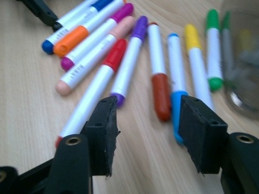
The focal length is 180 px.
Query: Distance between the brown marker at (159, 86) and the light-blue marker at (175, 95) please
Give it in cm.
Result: My estimate is 1.7 cm.
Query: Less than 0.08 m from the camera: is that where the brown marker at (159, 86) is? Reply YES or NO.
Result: NO
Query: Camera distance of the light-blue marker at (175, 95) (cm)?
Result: I'd estimate 16.2 cm.
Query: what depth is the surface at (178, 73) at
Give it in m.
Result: Depth: 0.176 m.
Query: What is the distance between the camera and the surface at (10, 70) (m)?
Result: It's roughly 0.195 m from the lens.
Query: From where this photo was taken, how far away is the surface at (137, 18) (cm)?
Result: Roughly 24.8 cm from the viewpoint.
